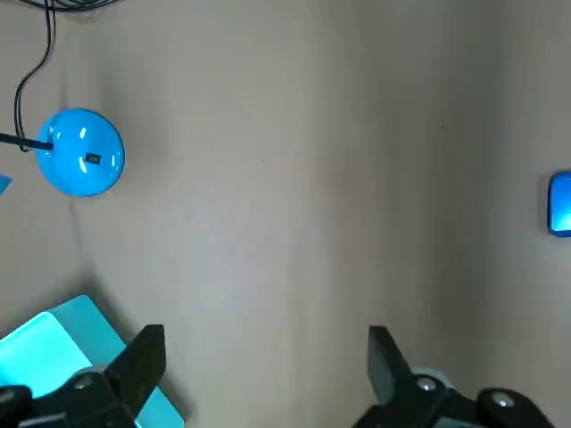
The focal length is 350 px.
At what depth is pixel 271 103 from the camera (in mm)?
562

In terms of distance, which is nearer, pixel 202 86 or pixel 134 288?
pixel 202 86

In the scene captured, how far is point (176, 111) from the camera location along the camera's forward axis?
563mm

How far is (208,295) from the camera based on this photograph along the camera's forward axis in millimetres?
605

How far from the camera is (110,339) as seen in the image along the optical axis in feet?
1.893

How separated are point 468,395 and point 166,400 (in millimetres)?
551

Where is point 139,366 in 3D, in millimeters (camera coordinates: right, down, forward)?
(-51, 50, 118)

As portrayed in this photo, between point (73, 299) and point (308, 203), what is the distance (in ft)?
1.381

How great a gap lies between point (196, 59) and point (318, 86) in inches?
7.86

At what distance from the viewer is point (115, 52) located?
55.1cm

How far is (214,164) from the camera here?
1.886ft

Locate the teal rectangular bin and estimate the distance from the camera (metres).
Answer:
[49,344], 0.606 metres

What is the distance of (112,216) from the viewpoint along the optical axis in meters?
0.586

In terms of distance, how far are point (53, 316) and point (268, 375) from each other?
363mm

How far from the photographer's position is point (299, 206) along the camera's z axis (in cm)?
58.4

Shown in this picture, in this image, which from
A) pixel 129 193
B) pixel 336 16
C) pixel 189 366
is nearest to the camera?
pixel 336 16

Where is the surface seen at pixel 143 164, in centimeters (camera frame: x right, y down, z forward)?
(-23.9, -9.1, 57.5)

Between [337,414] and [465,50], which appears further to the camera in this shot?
[337,414]
